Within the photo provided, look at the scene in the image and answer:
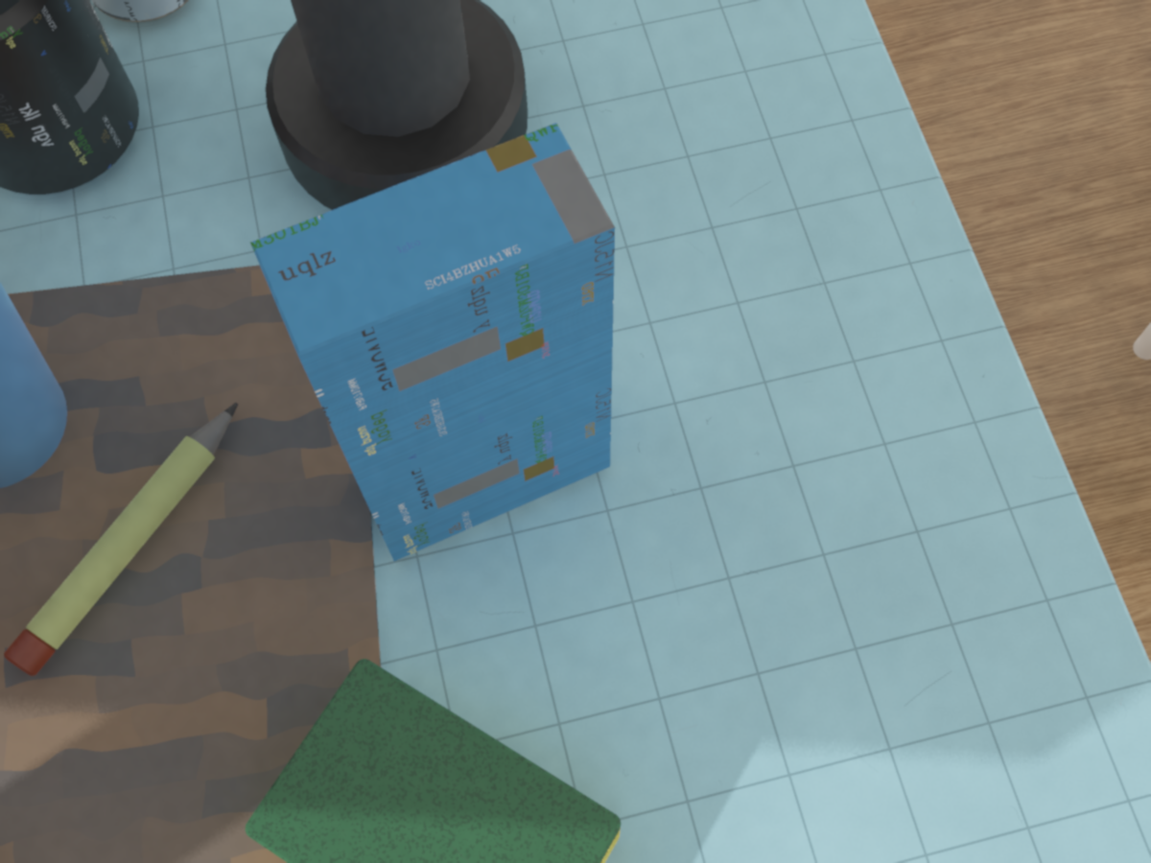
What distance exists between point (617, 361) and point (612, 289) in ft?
0.489

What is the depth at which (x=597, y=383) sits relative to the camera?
434 millimetres

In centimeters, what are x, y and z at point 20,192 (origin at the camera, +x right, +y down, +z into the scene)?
(-23.6, -10.2, 55.8)

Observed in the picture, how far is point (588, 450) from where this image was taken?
1.583ft

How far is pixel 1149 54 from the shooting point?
1734mm

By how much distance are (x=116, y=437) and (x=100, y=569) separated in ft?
0.196

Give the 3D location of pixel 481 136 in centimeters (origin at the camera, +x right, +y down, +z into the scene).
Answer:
(-3.8, -11.9, 53.1)

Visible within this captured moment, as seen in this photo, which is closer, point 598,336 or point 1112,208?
point 598,336

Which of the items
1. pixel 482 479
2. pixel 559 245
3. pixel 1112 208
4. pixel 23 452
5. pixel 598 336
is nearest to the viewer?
pixel 559 245

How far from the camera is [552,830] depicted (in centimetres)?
42.3

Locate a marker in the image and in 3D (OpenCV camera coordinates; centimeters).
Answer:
(117, 547), at (-16.9, 4.3, 48.5)

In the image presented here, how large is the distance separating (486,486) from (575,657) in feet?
0.234

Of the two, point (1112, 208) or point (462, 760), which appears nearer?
point (462, 760)

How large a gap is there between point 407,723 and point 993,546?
228 millimetres

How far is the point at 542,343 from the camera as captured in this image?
1.284ft

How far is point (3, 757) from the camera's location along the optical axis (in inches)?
18.43

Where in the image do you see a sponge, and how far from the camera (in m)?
(420, 789), 0.429 m

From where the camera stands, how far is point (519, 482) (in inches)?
18.92

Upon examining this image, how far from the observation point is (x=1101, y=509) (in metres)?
1.482
